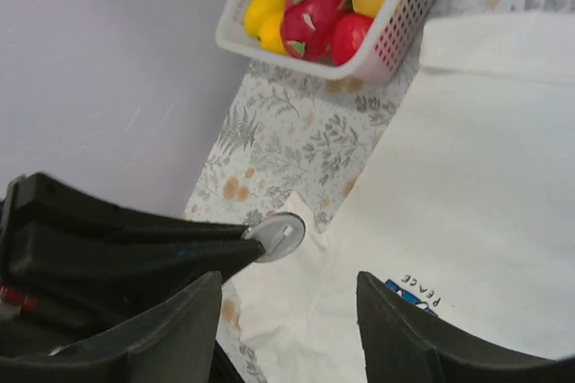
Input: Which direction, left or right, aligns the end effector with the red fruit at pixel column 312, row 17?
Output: right
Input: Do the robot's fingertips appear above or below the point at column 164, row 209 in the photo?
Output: below
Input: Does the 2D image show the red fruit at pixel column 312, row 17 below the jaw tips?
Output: no
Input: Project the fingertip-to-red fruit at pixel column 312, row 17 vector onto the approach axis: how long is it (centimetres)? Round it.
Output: 42 centimeters
